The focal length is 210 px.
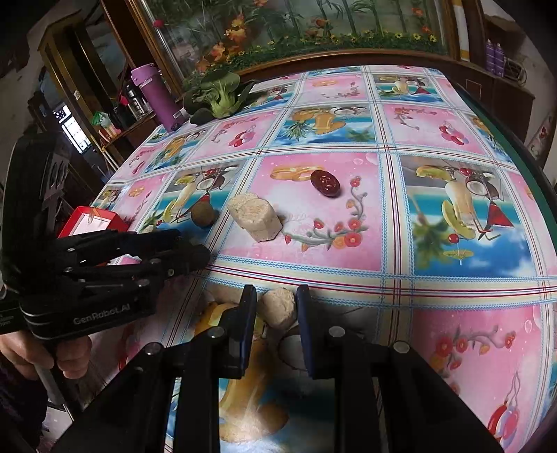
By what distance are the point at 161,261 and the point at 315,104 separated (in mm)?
319

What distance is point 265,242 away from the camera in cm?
16.0

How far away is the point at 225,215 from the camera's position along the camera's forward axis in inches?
7.57

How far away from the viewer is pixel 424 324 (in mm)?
91

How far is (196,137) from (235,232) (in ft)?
0.930

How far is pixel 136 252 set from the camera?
0.155 m

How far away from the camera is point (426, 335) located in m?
0.087

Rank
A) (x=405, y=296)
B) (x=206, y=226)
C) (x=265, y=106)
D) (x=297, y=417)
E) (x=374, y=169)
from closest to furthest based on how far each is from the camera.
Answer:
1. (x=297, y=417)
2. (x=405, y=296)
3. (x=374, y=169)
4. (x=206, y=226)
5. (x=265, y=106)

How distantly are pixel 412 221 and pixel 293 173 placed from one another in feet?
0.377

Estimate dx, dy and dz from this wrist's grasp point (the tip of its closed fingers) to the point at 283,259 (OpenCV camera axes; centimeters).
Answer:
(0.4, -2.0, 1.7)

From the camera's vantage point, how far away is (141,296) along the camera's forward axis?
8.5 centimetres

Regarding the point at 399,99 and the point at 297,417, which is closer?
the point at 297,417

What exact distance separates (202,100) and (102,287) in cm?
38.2

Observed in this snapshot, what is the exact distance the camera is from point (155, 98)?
39.8cm

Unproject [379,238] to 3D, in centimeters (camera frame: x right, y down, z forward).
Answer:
(7.0, 0.2, 13.2)

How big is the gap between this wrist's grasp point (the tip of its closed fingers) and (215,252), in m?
0.069

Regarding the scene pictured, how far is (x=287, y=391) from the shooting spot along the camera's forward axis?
0.307 ft

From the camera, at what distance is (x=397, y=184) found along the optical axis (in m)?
0.153

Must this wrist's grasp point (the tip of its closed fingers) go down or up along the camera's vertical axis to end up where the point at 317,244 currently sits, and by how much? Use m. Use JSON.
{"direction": "up", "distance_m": 0.030}

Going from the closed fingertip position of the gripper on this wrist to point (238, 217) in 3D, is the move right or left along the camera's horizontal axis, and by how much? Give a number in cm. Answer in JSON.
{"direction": "left", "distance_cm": 2.7}

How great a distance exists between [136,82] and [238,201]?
1.675ft

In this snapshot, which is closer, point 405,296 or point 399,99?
point 405,296

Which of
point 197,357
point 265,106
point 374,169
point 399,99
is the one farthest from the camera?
point 265,106

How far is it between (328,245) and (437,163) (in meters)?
0.141

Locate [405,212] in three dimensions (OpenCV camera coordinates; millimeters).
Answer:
(95, -17, 136)

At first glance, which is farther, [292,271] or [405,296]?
[292,271]

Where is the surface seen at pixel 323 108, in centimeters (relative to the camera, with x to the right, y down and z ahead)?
(7.2, -19.0, 27.6)
